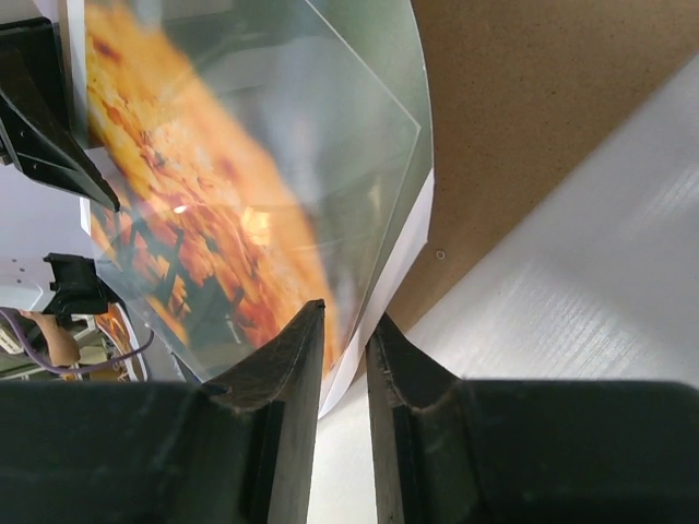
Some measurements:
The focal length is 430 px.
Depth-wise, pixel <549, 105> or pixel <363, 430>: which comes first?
pixel <549, 105>

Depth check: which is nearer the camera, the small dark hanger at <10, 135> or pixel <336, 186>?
small dark hanger not found

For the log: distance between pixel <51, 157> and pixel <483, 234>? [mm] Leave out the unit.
320

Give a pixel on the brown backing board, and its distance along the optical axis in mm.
<546, 121>, 139 millimetres

